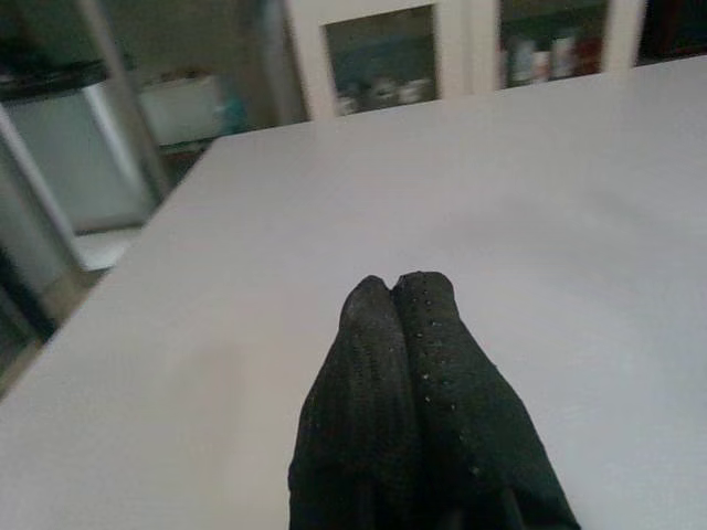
Which is farther away in this picture, the surface at x=421, y=285 or the surface at x=420, y=417? -> Probably the surface at x=421, y=285.
Which is farther away in this picture, the surface at x=676, y=382 or the surface at x=117, y=284? -> Probably the surface at x=117, y=284.
Which is farther away in this picture, the surface at x=383, y=345 or the surface at x=610, y=427? -> Probably the surface at x=610, y=427.
How far away from the viewer does the surface at x=72, y=504 sit? Roughly is fine. -> Its depth is about 18 cm.
